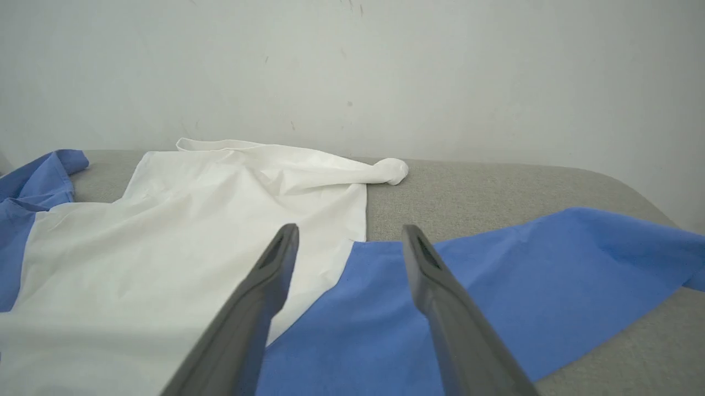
(1) How far away does the surface at x=522, y=99 sit from the point where this was shot, in meters? Answer in a sentence.
Solution: The depth is 0.475 meters.
(2) What distance separates the surface at x=69, y=91 from the camera, in meters? Answer in a sentence.
Solution: It's 0.614 meters away.
(3) What's the depth to the surface at x=171, y=286, in meters? Tell me briefly.
Solution: About 0.224 meters from the camera.
(4) Assess if the surface at x=160, y=378 is at a larger distance from the camera than the surface at x=68, y=64. Answer yes or no.
Solution: no
